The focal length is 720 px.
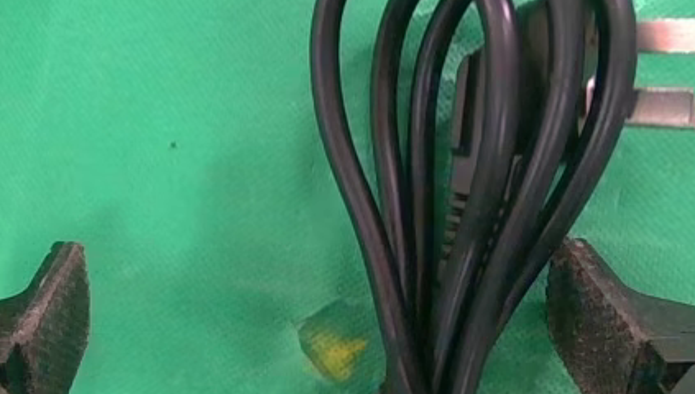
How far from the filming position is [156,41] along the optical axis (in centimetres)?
17.1

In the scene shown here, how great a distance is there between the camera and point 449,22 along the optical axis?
14.8cm

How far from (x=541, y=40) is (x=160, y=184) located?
3.58 inches

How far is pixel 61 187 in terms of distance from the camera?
0.172 metres

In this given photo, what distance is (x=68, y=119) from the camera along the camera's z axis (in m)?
0.172

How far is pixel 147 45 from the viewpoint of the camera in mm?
171

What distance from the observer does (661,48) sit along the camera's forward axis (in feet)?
0.460

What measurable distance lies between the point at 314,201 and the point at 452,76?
0.041 m

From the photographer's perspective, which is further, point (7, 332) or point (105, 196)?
point (105, 196)

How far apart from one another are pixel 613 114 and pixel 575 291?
1.44 inches

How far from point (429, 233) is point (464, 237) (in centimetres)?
1.8

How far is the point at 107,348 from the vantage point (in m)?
0.170

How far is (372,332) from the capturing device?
6.36 inches

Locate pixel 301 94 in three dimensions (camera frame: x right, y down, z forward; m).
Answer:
(-0.011, -0.024, 0.166)

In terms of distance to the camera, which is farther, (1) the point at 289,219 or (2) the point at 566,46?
(1) the point at 289,219

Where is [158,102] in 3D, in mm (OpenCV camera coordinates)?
(-46, -23, 170)

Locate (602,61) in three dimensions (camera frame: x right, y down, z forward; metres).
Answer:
(0.043, -0.023, 0.128)

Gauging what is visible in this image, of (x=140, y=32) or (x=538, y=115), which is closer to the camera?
(x=538, y=115)

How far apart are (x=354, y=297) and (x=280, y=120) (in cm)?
4.4

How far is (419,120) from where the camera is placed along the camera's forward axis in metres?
0.151

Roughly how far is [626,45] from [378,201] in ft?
0.191
